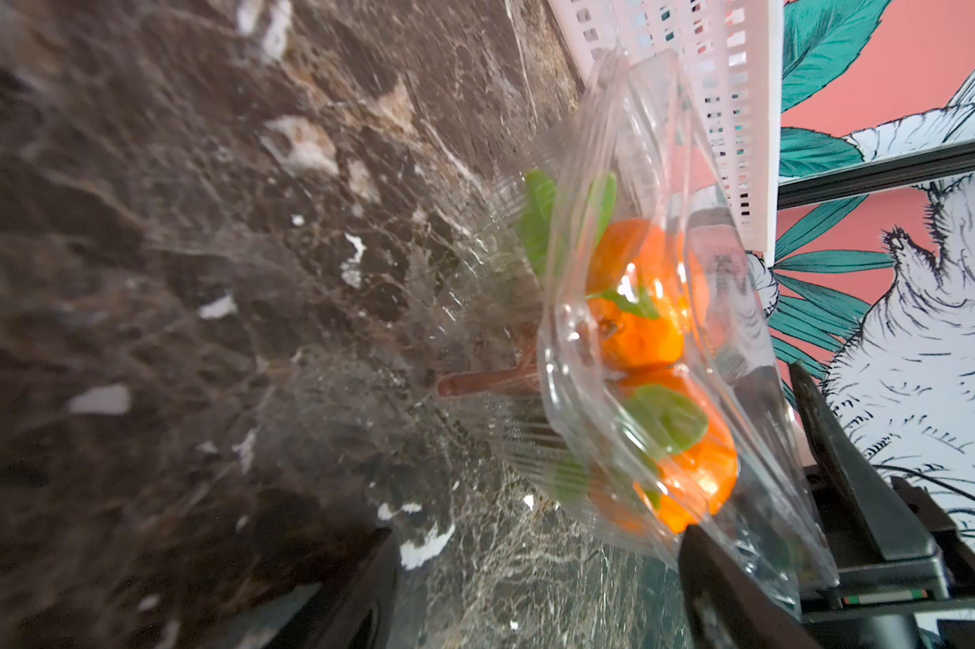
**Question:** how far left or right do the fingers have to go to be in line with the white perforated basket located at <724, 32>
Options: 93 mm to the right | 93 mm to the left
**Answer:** 93 mm to the right

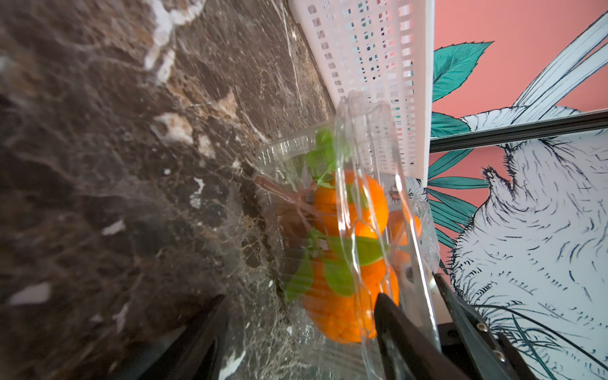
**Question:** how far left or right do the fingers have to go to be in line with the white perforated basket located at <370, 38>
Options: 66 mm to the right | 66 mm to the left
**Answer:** 66 mm to the right

